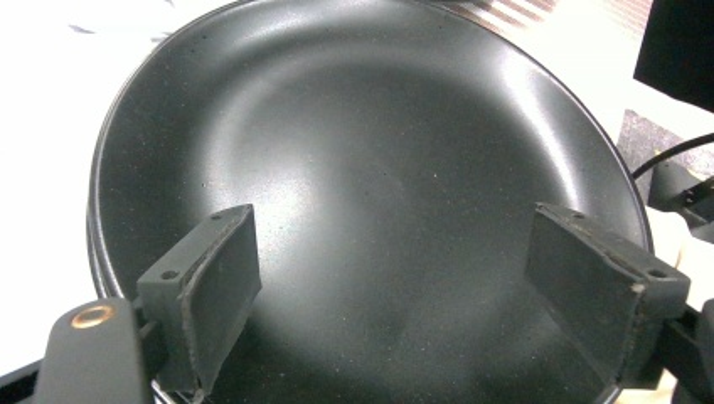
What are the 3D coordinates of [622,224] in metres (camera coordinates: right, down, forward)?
(0.110, 0.009, 0.150)

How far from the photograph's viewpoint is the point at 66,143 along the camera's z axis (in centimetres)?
15.5

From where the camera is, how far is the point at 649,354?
0.07m

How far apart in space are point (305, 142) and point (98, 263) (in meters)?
0.09

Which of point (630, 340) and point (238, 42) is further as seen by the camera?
point (238, 42)

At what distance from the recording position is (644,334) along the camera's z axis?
6.5cm

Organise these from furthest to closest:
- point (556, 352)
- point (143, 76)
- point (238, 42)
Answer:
point (238, 42), point (143, 76), point (556, 352)

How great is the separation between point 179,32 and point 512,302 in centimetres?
17.3

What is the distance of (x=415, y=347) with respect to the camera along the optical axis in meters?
0.13

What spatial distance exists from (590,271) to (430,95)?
13.4cm

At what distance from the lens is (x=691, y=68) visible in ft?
3.65

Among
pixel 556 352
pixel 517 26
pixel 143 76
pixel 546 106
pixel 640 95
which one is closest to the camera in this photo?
pixel 556 352

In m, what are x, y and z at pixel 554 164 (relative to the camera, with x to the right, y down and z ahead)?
(0.096, -0.019, 0.177)

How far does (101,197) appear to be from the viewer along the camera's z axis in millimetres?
111

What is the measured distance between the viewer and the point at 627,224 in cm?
14.9

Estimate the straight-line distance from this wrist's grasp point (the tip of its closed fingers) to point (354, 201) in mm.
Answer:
40

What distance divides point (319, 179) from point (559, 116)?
0.13m

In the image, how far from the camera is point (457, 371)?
0.12 metres

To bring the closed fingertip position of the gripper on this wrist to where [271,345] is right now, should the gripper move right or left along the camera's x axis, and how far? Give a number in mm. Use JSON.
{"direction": "left", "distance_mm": 32}

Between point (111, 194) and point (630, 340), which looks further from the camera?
point (111, 194)

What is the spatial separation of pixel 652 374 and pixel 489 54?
0.17 metres

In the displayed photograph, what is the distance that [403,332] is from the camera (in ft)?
0.42

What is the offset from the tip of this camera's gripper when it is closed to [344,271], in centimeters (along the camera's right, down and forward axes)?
(-1.4, 1.8, 2.2)

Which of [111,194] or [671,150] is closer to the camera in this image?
[111,194]

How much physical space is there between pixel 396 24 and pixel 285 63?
67 mm

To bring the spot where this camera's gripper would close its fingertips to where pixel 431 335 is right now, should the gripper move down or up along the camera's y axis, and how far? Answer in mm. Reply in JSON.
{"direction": "down", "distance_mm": 40}

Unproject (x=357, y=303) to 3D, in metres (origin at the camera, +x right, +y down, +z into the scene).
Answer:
(0.000, 0.036, 0.131)
